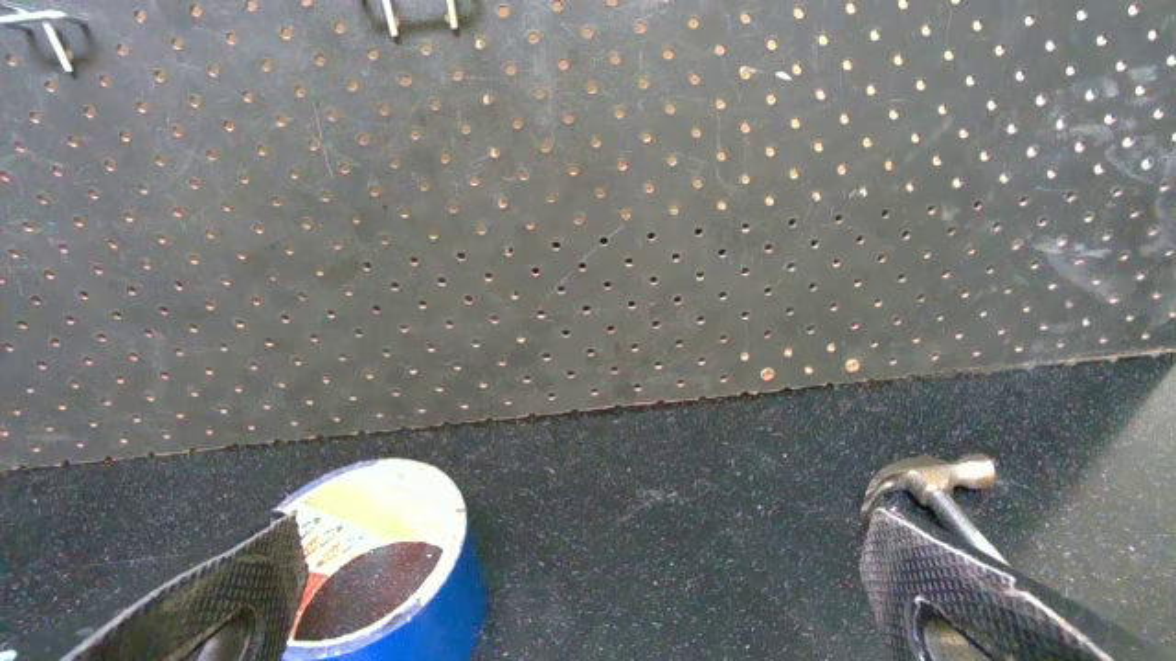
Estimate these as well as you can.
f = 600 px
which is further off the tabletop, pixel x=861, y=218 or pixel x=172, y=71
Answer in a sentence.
The one that's higher is pixel x=172, y=71.
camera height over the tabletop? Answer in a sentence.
The camera is 21.9 cm above the tabletop.
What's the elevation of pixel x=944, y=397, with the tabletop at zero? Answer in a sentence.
Pixel x=944, y=397 is 0.0 cm above the tabletop.
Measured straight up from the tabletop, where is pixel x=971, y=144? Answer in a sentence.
Relative to the tabletop, the height of pixel x=971, y=144 is 13.0 cm.
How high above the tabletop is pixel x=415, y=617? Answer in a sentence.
Measured up from the tabletop, pixel x=415, y=617 is at 4.5 cm.
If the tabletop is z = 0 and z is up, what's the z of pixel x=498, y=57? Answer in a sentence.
Measured up from the tabletop, pixel x=498, y=57 is at 19.5 cm.
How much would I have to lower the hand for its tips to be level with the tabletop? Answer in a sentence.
To bring its tips level with the tabletop, the hand must descend 14.3 cm.
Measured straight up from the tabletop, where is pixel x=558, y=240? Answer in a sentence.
Measured up from the tabletop, pixel x=558, y=240 is at 10.4 cm.
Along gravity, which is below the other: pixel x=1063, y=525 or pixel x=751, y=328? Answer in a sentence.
Of pixel x=1063, y=525 and pixel x=751, y=328, pixel x=1063, y=525 is lower.
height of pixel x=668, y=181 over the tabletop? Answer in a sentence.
Measured up from the tabletop, pixel x=668, y=181 is at 12.9 cm.
